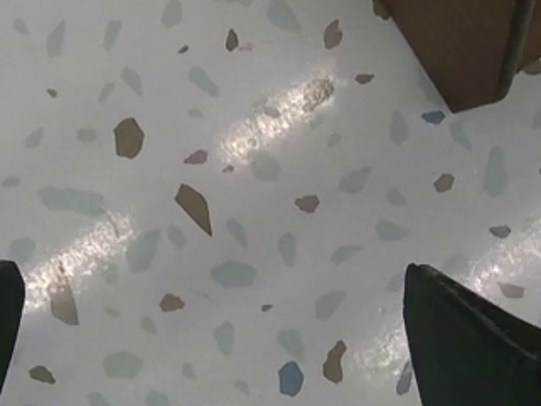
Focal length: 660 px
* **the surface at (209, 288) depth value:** 30.8 centimetres
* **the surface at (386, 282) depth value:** 31.4 centimetres
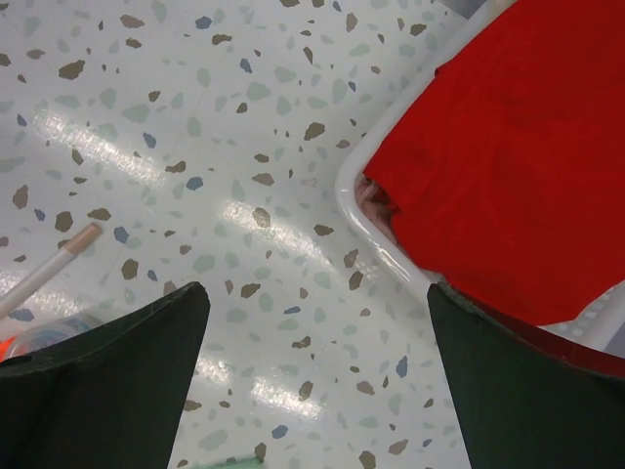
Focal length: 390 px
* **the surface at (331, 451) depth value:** 38.2 centimetres
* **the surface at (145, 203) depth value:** 35.6 centimetres
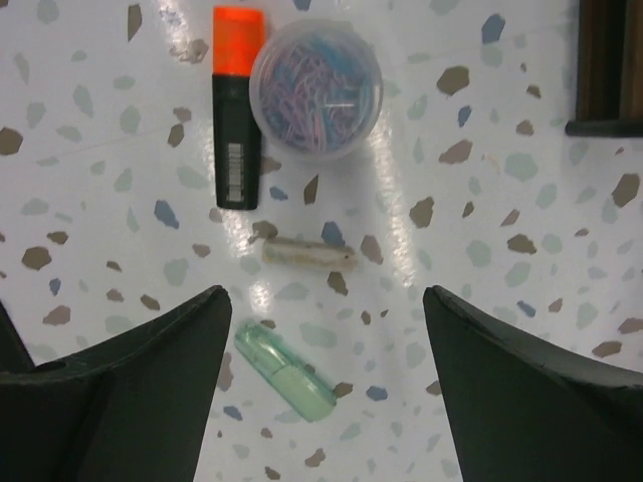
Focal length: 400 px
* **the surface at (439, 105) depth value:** 22.7 centimetres
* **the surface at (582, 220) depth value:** 24.8 centimetres
